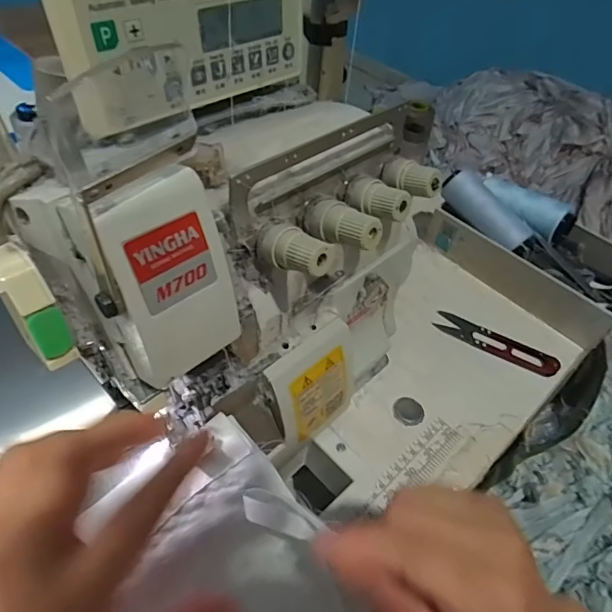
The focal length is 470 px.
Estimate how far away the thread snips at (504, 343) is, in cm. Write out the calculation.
Edges: (438, 314), (560, 366)
True size: about 13.0 cm
Apparent size = sqrt((560 - 438)^2 + (366 - 314)^2) = 133 px
Depth = focal length * true size / apparent size = 470 * 13.0 / 133 = 45.9 cm
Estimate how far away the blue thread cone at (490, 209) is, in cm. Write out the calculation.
Edges: (449, 176), (519, 247)
True size: about 10.5 cm
Apparent size = sqrt((519 - 449)^2 + (247 - 176)^2) = 100 px
Depth = focal length * true size / apparent size = 470 * 10.5 / 100 = 49.4 cm
